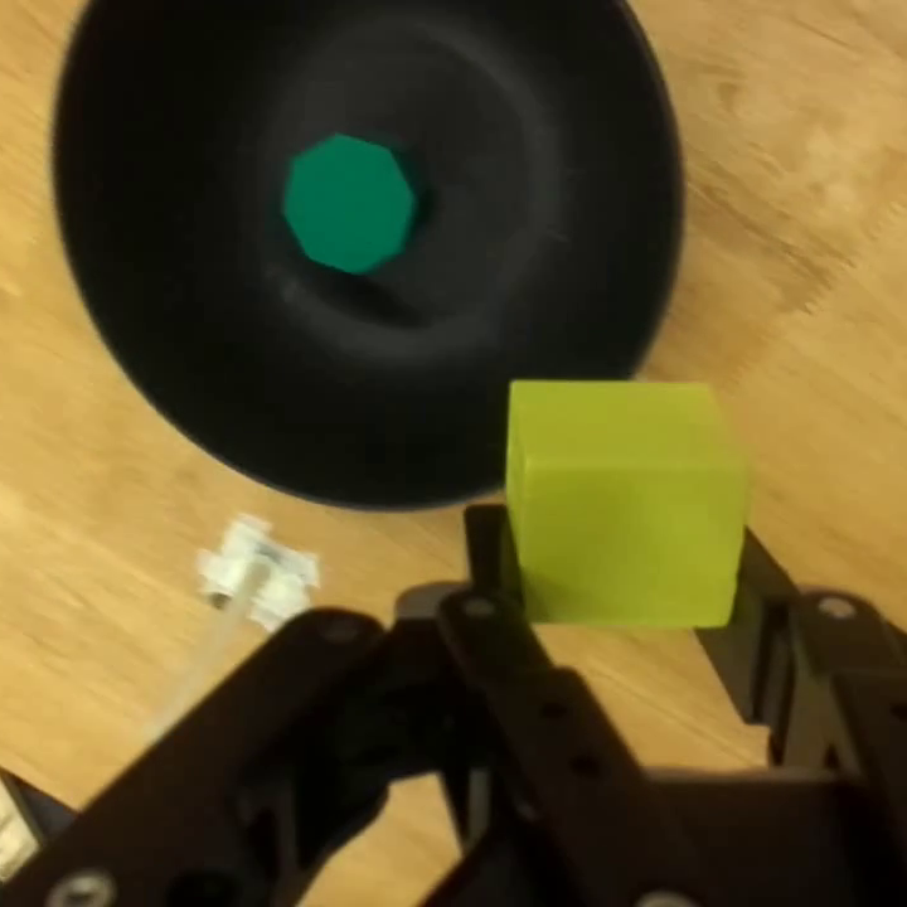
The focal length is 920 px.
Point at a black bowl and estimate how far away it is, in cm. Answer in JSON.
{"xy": [328, 373], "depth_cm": 31.6}
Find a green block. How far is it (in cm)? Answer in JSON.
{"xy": [624, 483], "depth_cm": 13.8}
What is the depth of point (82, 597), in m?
0.40
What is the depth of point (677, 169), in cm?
22.8
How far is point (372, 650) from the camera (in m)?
0.12
